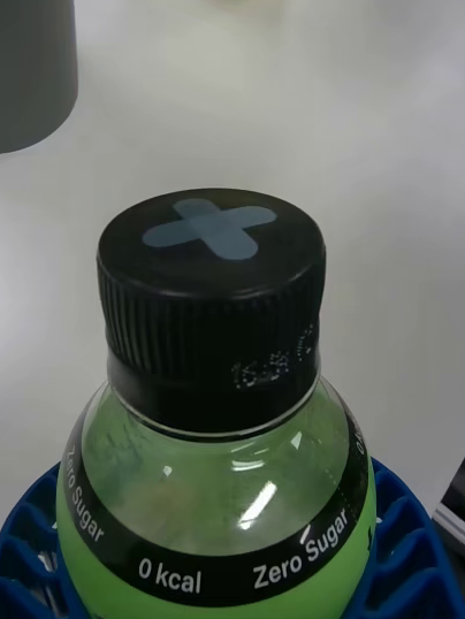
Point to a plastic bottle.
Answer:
(216, 438)

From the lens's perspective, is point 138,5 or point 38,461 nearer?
point 38,461

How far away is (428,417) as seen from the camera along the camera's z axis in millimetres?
387

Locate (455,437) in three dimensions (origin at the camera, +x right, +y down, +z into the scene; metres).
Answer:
(0.188, 0.108, 0.386)

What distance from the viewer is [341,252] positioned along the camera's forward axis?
41.9 centimetres

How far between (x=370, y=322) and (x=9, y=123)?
0.346 meters

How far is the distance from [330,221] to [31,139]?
0.280 m

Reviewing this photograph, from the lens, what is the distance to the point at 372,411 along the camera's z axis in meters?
0.379

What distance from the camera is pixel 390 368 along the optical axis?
1.290 feet

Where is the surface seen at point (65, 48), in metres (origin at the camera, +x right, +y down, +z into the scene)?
(-0.133, -0.207, 0.350)

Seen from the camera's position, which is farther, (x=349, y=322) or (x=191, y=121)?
(x=191, y=121)

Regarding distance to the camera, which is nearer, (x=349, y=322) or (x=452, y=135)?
(x=349, y=322)

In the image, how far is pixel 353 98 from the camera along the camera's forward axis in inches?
18.92

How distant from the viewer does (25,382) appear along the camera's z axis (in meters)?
0.334

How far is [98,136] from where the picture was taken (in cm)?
40.9

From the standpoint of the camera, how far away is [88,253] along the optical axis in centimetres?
37.3

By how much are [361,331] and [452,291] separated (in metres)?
0.105

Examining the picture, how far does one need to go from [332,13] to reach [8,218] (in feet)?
1.399
